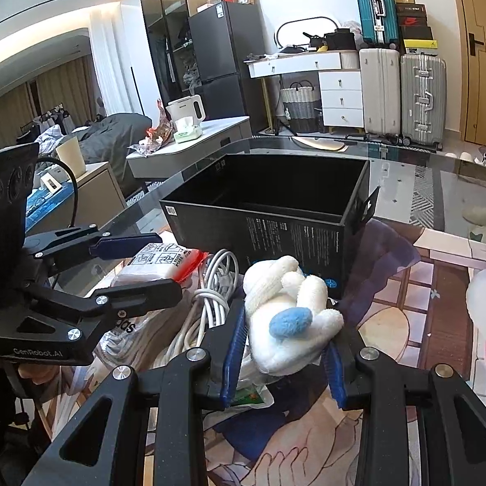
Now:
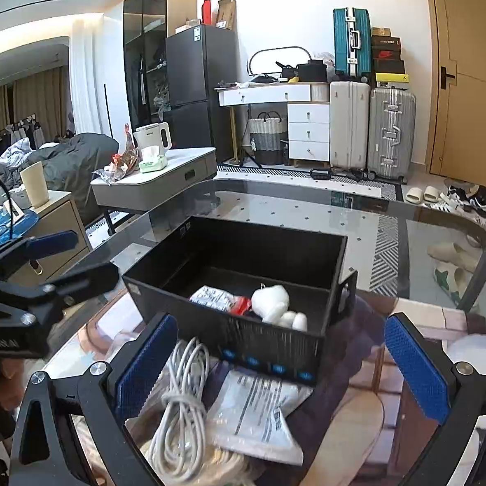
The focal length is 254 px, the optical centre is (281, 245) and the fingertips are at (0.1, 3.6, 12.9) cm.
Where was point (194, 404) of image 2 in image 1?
[218, 299]
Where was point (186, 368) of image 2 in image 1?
[214, 268]
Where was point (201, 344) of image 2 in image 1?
[230, 252]
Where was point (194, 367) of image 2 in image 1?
[223, 277]
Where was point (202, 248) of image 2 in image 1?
[236, 183]
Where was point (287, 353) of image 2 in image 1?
[311, 251]
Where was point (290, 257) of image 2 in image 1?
[315, 183]
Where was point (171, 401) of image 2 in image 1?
[197, 298]
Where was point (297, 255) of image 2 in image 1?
[323, 180]
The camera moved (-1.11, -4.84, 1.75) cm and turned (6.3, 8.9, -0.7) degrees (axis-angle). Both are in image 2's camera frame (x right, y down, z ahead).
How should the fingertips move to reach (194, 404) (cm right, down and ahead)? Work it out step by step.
Same point in image 1: (218, 299)
Lens distortion: too large to triangulate
Estimated depth: about 13.1 cm
Right of the camera: about -5.6 cm
Down from the camera: about 10.1 cm
From the fingertips = (right, down, depth) - fingertips = (-5.6, 10.1, 13.1) - (0.1, 3.6, 12.9) = (-5.7, 6.5, 0.2) cm
Would closing now pinch that exact spot? no
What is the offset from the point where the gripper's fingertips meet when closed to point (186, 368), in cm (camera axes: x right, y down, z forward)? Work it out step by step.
Same point in image 1: (214, 268)
Lens distortion: too large to triangulate
Estimated depth: about 16.1 cm
Right of the camera: about -7.0 cm
Down from the camera: about 9.1 cm
From the fingertips = (right, down, depth) - fingertips = (-7.0, 9.1, 16.1) - (0.1, 3.6, 12.9) = (-7.1, 5.5, 3.2) cm
Would closing now pinch that exact spot? no
